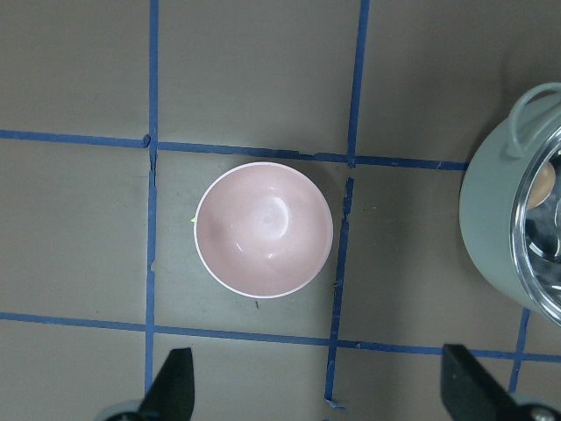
Say the depth of the point at 488,249.

From the viewpoint of this photo, the point at 488,249 is 16 inches away.

please estimate depth for the point at 536,149

The depth of the point at 536,149 is 14 inches.

Where along the depth axis is the point at 369,66, counting from the camera?

Along the camera's viewing axis, the point at 369,66 is 18 inches out.

what depth is the point at 292,367 at

The estimated depth of the point at 292,367 from the camera is 21 inches.

Let me know the depth of the point at 432,229.

The point at 432,229 sits 20 inches from the camera.

How much distance separates the camera from the point at 4,293?

The camera sees the point at 4,293 at a depth of 21 inches.

depth from camera for the point at 74,402

The camera depth at the point at 74,402 is 22 inches.

Report the point-to-point distance between the point at 4,293 and the point at 292,367.

The distance from the point at 4,293 to the point at 292,367 is 15 inches.

